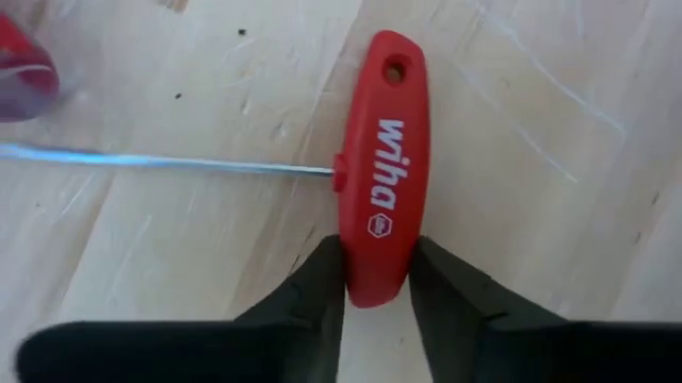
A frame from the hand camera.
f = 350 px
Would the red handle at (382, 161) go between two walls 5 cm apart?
yes

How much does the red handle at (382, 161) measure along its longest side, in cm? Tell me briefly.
7.2 cm end to end.

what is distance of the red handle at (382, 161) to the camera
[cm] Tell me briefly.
8.6 cm, roughly.

